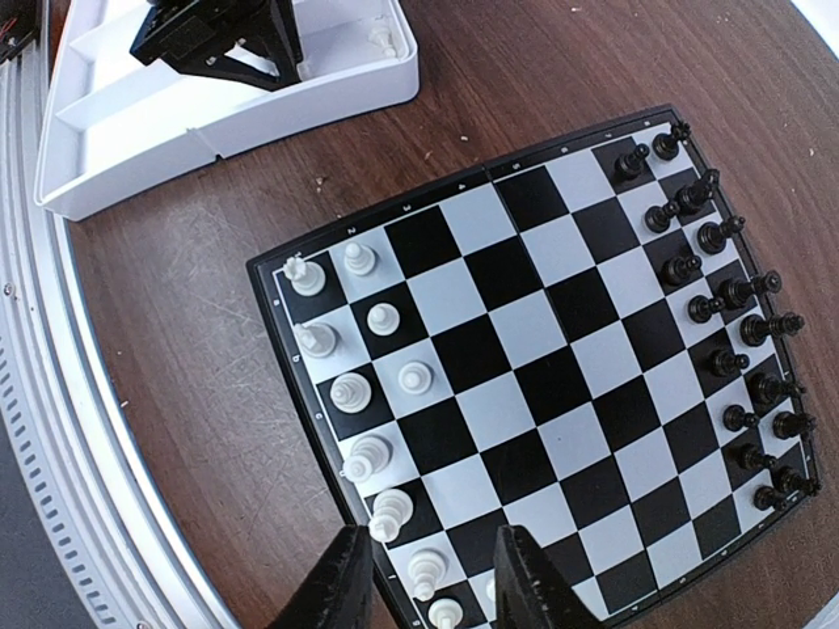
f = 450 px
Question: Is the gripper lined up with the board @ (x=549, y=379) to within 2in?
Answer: no

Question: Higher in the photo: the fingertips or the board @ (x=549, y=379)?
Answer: the board @ (x=549, y=379)

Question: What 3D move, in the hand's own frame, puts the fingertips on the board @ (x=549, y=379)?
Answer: right by 2.4in, down by 1.2in and forward by 4.8in

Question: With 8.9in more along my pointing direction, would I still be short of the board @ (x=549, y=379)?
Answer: no

